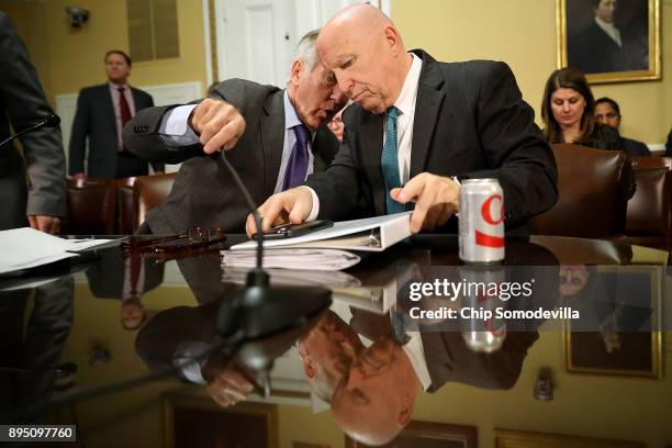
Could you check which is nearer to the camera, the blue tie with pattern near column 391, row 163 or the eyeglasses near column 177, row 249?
the eyeglasses
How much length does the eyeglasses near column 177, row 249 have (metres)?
0.168 metres
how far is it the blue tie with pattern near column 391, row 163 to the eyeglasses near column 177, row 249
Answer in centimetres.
58.6 centimetres
